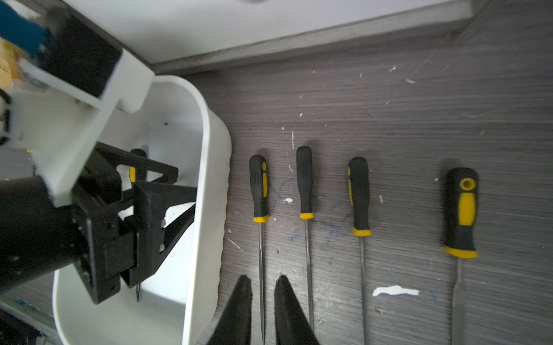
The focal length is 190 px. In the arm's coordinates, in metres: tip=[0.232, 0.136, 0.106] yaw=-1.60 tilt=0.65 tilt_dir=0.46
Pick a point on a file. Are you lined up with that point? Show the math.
File: pixel (259, 191)
Where the gripper would land if lowered vertically: (300, 241)
Error right in the image ~ -0.035 m
Error up in the image ~ 0.043 m
Image right, in the arm's axes = (cos(yaw), sin(yaw)) = (cos(-1.60), sin(-1.60)) = (-0.029, -1.000)
Image up, in the arm's axes = (-sin(yaw), cos(yaw)) = (1.000, -0.029)
Move = error right * image right + error up * image up = -0.035 * (-0.029, -1.000) + 0.043 * (1.000, -0.029) = (0.044, 0.034) m
New position = tip + move = (0.232, 0.136) + (0.044, 0.034) = (0.276, 0.170) m
Length of the move = sqrt(0.044**2 + 0.034**2) = 0.056 m
Lined up (within 0.02 m)? 0.056 >= 0.02, so no
